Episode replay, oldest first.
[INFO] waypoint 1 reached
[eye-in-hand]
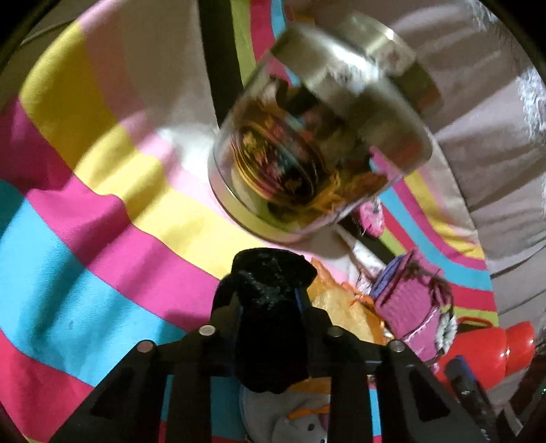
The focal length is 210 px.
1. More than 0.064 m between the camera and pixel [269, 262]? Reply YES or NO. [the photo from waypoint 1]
YES
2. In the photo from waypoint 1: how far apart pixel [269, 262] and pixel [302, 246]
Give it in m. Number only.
0.091
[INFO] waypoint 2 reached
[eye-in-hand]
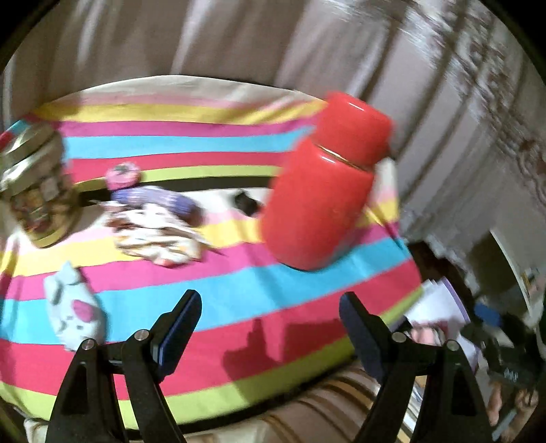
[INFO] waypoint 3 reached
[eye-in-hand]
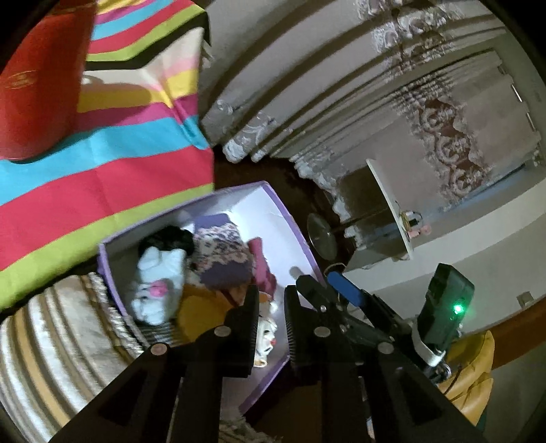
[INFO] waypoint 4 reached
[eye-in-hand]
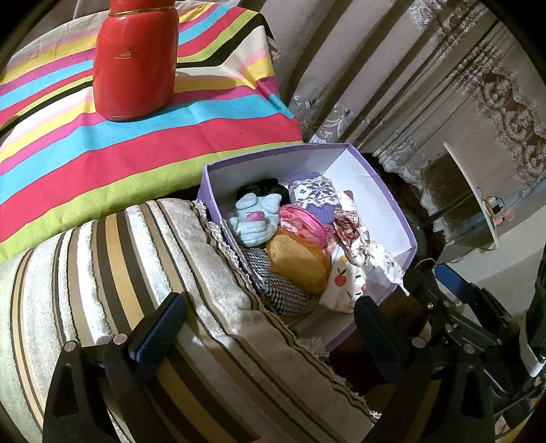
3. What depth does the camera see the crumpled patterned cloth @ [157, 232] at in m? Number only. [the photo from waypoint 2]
0.250
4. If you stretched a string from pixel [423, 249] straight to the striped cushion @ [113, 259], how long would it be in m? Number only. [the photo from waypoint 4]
1.835
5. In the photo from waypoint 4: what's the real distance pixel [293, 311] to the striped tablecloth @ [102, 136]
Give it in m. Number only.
0.328
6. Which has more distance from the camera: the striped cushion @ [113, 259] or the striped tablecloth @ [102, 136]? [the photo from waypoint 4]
striped tablecloth
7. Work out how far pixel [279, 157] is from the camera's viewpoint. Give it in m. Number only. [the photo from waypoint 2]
0.520
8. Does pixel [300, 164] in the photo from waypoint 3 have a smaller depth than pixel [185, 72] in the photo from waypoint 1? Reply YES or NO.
NO
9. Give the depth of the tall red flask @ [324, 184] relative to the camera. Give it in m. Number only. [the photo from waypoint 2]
0.206
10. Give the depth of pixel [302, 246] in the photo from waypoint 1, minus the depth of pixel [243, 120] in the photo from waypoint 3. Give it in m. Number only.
-0.748
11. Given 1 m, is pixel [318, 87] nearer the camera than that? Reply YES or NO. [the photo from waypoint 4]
YES
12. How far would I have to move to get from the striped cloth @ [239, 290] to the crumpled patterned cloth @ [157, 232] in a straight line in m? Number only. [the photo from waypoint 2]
0.133
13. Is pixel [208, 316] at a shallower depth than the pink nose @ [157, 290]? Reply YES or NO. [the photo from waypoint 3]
NO
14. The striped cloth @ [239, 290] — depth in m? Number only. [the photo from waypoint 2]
0.258
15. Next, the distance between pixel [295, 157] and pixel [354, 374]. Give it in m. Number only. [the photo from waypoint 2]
0.268
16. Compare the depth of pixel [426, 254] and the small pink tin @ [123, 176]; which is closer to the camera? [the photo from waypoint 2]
small pink tin @ [123, 176]
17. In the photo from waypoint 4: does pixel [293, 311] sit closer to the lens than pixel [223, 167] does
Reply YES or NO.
YES
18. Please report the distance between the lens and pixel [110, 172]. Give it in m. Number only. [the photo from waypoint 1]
0.100
